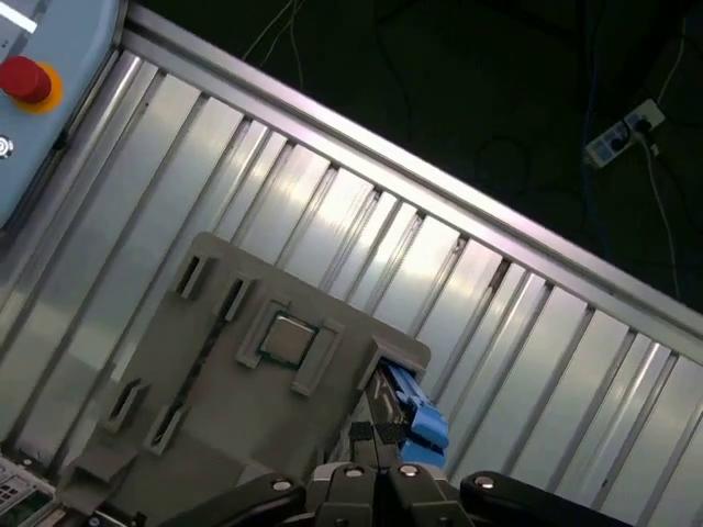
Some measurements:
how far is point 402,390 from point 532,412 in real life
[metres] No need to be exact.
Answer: 0.18 metres.
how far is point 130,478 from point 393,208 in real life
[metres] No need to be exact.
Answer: 0.30 metres.
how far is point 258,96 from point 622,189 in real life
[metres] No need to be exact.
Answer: 1.18 metres.
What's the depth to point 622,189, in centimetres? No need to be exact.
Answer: 119 centimetres.
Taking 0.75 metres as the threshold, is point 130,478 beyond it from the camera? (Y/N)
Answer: N.
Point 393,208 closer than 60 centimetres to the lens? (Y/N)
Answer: Y.
